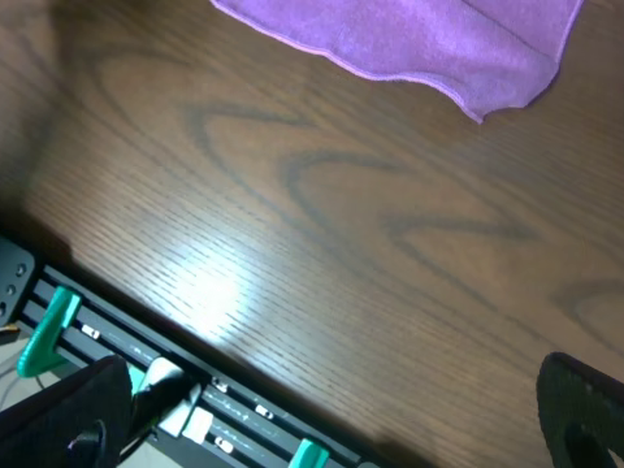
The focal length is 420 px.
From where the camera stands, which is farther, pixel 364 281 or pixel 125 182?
pixel 125 182

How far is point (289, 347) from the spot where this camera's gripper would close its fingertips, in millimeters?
256

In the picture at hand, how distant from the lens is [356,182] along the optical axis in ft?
1.11

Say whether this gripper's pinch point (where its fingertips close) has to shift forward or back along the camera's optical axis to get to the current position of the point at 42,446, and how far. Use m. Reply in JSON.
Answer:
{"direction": "back", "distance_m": 0.026}

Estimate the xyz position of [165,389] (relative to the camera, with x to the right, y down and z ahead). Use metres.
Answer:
(-0.111, 0.118, 0.325)

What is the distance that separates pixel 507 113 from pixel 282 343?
0.832 feet

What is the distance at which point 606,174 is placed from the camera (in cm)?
30.5

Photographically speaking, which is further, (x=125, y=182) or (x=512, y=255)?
(x=125, y=182)

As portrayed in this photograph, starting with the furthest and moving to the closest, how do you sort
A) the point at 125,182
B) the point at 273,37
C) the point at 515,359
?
1. the point at 125,182
2. the point at 273,37
3. the point at 515,359

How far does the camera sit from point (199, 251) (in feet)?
1.18

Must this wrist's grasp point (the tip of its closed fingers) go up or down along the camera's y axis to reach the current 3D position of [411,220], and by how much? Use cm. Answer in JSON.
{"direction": "up", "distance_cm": 4.5}

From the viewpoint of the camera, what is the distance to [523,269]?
31.4 centimetres

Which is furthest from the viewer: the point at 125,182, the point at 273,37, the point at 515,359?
the point at 125,182

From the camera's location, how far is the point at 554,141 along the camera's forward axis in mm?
312

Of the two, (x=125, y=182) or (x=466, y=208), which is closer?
(x=466, y=208)

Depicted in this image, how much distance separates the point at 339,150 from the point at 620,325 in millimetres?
250

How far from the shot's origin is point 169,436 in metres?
0.34

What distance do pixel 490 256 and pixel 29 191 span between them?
403mm

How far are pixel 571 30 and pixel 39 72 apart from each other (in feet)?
1.49

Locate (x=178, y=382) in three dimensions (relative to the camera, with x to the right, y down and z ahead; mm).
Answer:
(-102, 114, 327)

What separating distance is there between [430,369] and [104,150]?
332 millimetres

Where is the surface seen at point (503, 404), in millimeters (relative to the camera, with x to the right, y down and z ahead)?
(146, 130, 313)

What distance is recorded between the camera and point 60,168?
38.3cm

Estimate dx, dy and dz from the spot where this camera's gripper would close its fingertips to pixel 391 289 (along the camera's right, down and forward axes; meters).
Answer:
(0.060, 0.009, 0.235)

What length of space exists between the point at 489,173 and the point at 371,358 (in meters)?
0.17

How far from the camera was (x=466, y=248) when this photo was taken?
321 mm

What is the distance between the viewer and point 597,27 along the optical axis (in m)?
0.31
